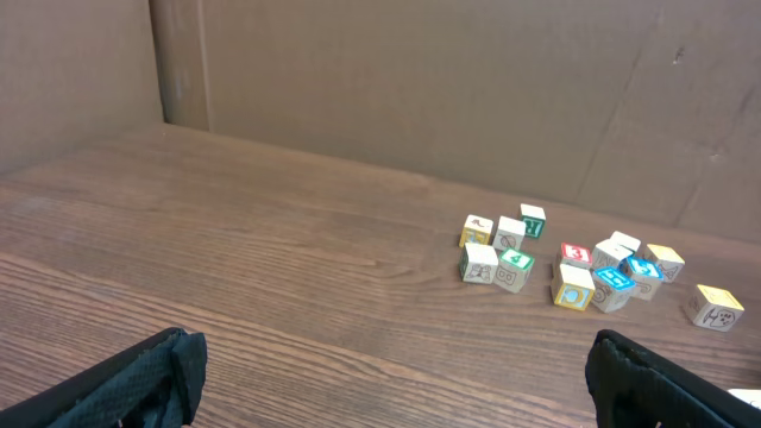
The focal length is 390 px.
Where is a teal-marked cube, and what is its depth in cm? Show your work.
Pixel: (532, 213)
Edge pixels: (532, 206), (532, 237)
Size in pixels = 237 - 206 = 31 px
Physical size ≈ 4.0 cm
Distance from the camera = focal length * physical size / size in pixels = 390 * 4.0 / 31 = 50.3 cm
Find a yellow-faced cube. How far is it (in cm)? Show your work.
Pixel: (572, 287)
Edge pixels: (568, 306), (578, 267)
Size in pixels = sqrt((578 - 568)^2 + (306 - 267)^2) = 40 px
Physical size ≈ 4.1 cm
Distance from the camera = focal length * physical size / size in pixels = 390 * 4.1 / 40 = 40.0 cm
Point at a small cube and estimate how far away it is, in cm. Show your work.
Pixel: (715, 309)
Edge pixels: (709, 328), (719, 288)
Size in pixels = sqrt((719 - 709)^2 + (328 - 288)^2) = 41 px
Physical size ≈ 4.2 cm
Distance from the camera = focal length * physical size / size in pixels = 390 * 4.2 / 41 = 40.0 cm
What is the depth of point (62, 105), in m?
0.555
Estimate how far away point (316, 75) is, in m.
0.637
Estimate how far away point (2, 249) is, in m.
0.358
